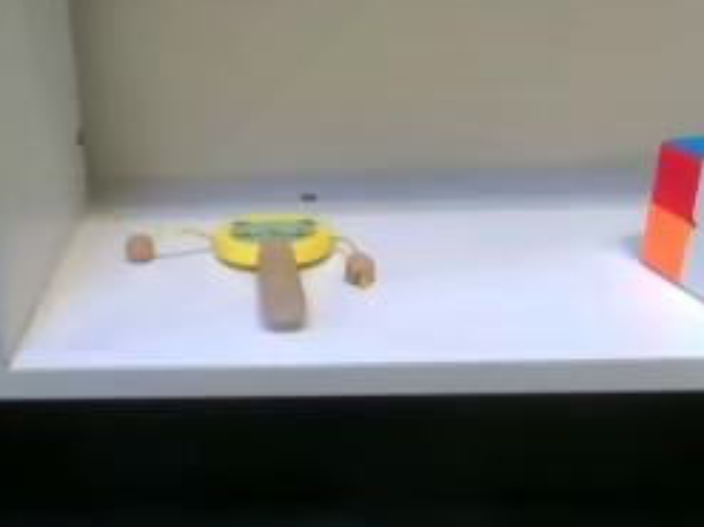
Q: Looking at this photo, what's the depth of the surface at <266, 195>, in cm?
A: 46.1 cm.
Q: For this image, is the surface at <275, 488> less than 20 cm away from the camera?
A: no
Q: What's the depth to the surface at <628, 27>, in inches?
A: About 19.0 in from the camera.
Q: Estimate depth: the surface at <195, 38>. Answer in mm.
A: Looks like 455 mm.
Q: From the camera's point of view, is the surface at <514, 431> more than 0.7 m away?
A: no
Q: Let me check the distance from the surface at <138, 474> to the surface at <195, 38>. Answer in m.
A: I'd say 0.211 m.
